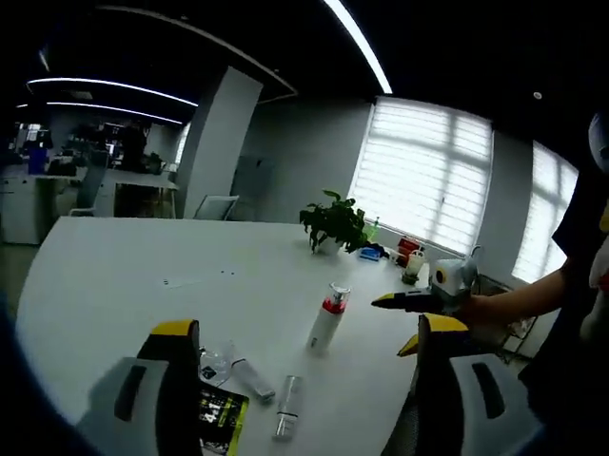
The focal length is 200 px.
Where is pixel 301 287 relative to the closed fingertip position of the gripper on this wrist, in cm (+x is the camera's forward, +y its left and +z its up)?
(54.2, 2.4, -15.5)

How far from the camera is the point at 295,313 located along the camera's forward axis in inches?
20.05

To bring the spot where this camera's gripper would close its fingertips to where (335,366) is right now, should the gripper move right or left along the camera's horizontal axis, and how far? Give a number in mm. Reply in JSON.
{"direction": "right", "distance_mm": 58}

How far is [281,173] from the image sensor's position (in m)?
3.27

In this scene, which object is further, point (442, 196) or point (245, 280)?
point (442, 196)

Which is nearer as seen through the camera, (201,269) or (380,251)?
(201,269)

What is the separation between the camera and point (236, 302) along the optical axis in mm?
472

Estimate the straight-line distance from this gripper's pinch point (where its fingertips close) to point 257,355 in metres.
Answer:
0.30

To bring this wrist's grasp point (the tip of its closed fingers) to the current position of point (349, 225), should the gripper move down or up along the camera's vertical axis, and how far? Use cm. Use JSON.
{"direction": "up", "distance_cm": 5.9}

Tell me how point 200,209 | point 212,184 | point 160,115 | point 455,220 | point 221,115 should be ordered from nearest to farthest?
point 200,209
point 455,220
point 221,115
point 212,184
point 160,115

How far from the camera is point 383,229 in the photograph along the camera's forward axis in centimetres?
242.5

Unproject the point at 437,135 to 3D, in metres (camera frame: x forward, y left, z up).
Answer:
(2.006, -1.653, 1.186)

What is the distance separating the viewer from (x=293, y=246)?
3.616 ft

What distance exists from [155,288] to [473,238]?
2739 millimetres

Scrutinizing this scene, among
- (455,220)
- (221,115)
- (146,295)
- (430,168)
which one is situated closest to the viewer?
(146,295)

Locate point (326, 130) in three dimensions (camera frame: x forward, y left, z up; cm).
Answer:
(283.9, -27.4, 149.0)

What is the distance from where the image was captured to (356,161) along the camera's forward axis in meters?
2.60

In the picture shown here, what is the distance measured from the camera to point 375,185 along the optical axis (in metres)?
2.51

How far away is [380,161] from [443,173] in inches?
34.29

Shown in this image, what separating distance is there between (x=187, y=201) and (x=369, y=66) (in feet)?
9.43

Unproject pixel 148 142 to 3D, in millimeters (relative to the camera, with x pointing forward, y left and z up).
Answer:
(4038, 4629, 2439)

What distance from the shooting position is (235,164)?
9.555ft

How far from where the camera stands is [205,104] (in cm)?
229.1

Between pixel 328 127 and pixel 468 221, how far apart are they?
2.38 m

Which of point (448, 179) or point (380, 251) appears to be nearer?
point (380, 251)

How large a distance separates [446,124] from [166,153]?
6724mm

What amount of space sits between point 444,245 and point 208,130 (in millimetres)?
3418
